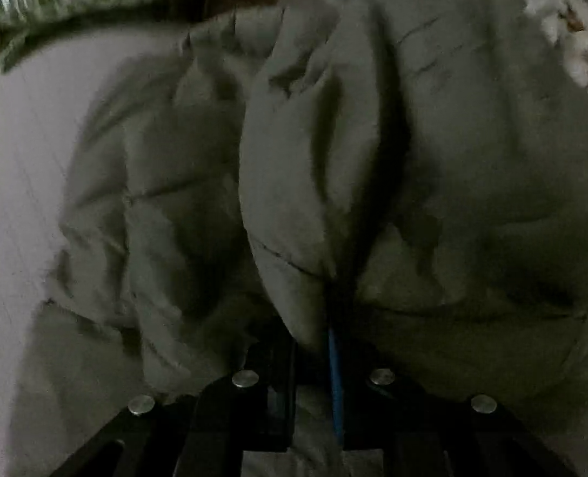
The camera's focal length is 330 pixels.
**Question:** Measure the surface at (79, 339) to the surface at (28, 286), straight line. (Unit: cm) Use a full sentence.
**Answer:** The surface at (79, 339) and the surface at (28, 286) are 8.2cm apart.

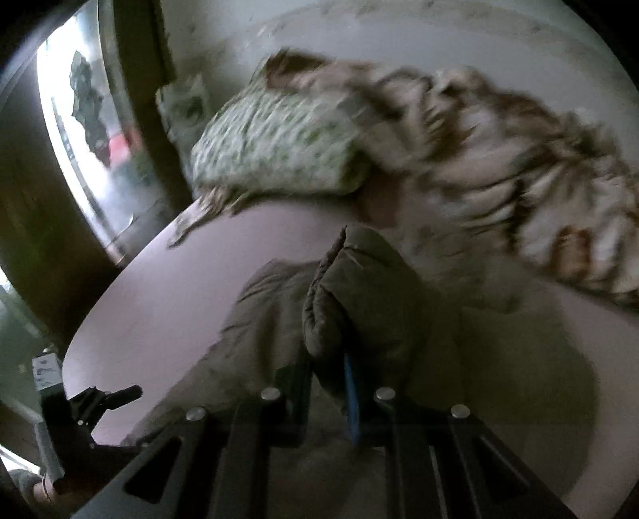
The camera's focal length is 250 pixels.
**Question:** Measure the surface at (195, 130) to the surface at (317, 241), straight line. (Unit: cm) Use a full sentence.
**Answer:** The surface at (195, 130) and the surface at (317, 241) are 76.1cm apart.

